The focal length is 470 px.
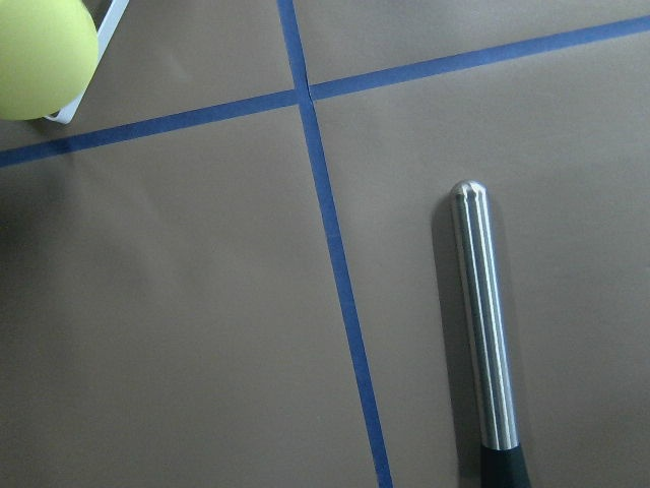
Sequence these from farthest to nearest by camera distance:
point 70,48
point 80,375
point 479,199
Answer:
1. point 80,375
2. point 479,199
3. point 70,48

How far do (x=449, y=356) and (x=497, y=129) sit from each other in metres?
0.15

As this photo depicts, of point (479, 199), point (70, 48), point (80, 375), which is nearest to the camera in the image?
point (70, 48)

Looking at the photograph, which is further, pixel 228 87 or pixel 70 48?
pixel 228 87

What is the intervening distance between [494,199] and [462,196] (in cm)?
2.9

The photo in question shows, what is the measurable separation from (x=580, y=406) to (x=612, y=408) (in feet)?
0.08

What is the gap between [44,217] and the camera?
31.0 centimetres

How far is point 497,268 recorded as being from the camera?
1.036ft

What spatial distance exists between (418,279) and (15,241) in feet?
0.88

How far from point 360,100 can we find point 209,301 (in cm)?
16.6

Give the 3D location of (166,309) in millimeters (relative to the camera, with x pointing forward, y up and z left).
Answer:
(317, -42, 107)

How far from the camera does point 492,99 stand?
30.9 cm

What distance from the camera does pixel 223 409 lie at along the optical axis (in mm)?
324

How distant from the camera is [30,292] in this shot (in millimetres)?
314

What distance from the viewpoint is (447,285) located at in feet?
1.05

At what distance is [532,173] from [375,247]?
0.378 ft

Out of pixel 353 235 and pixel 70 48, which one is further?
pixel 353 235

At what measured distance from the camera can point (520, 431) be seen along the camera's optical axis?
0.33 metres

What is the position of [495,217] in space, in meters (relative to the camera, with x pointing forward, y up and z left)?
(0.315, 0.020, -0.113)

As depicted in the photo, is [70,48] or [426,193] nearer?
[70,48]

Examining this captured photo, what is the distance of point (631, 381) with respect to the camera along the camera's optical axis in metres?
0.33

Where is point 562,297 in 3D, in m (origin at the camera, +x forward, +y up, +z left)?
(0.321, -0.034, -0.161)

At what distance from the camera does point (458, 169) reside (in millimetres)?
313
